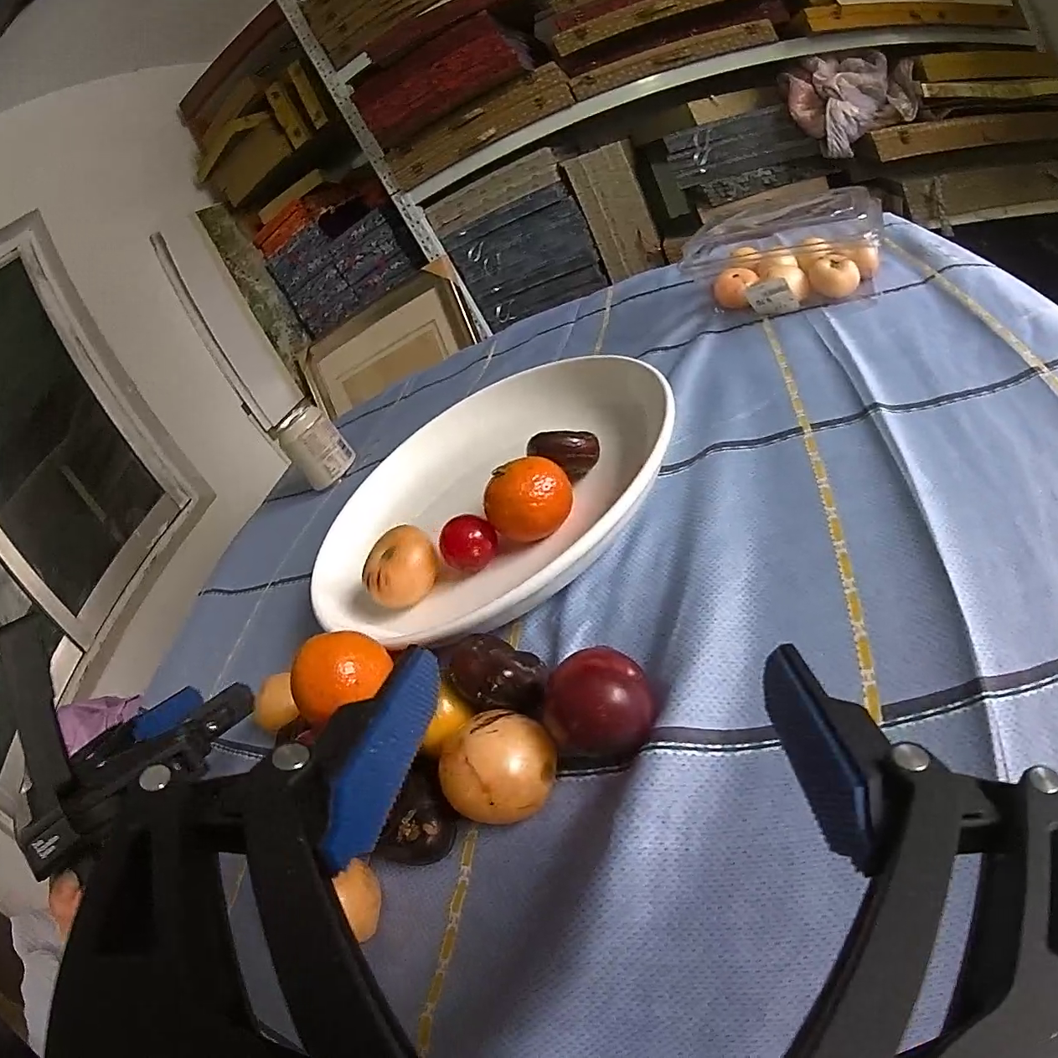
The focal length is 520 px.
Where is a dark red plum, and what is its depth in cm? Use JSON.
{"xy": [599, 700], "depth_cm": 16.1}
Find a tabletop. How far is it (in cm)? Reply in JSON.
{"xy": [941, 554], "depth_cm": 17.1}
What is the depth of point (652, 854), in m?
0.14
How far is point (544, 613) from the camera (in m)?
0.24
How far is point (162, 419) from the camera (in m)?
1.05
